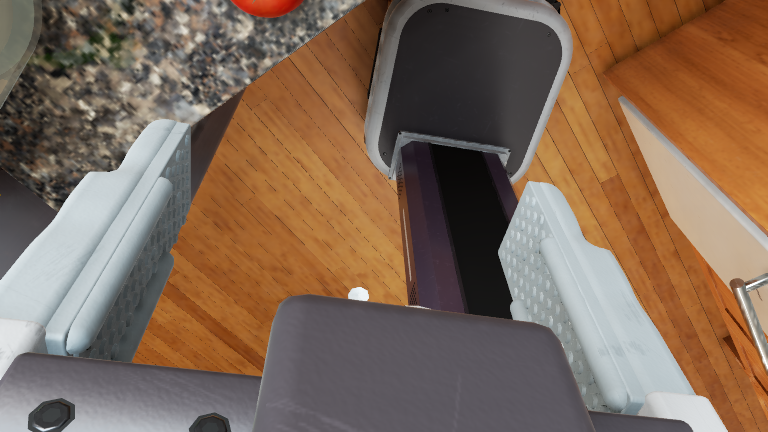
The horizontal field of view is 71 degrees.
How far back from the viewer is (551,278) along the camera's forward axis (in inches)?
5.20

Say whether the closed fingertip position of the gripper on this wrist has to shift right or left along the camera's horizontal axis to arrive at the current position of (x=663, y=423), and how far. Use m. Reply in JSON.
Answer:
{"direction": "right", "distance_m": 0.049}

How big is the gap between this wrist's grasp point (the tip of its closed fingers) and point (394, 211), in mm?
1478

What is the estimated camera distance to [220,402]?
0.07 m

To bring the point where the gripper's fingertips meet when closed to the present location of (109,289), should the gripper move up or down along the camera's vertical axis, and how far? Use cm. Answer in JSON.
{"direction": "down", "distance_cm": 1.9}

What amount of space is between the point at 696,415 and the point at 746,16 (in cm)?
144.9

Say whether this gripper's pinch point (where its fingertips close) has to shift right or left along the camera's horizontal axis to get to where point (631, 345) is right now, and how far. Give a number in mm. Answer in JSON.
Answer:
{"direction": "right", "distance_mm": 56}

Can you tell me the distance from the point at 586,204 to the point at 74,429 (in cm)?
171.3

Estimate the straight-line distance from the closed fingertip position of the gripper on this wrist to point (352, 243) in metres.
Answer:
1.55

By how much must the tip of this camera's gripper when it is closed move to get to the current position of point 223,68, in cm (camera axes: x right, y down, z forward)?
(-12.5, -11.5, 28.7)

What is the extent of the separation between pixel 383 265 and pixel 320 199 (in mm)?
321

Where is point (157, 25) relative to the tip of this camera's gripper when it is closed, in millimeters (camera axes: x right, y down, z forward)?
(-171, -144, 266)

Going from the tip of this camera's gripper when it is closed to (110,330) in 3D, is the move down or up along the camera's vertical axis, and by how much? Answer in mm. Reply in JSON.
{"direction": "down", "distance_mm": 29}

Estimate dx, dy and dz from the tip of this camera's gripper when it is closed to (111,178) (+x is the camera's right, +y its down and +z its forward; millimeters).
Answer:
(-51, -1, -43)

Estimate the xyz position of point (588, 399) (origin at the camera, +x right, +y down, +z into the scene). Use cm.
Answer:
(4.1, 3.7, 10.8)

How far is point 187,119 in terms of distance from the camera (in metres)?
0.47

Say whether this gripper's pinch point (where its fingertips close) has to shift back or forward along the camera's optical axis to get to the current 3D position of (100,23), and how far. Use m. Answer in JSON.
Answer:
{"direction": "forward", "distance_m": 0.263}

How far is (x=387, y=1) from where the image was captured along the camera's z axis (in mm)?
1287

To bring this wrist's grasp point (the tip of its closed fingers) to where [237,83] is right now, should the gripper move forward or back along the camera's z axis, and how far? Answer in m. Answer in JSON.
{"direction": "forward", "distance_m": 0.295}

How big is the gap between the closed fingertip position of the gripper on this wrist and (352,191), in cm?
143.6
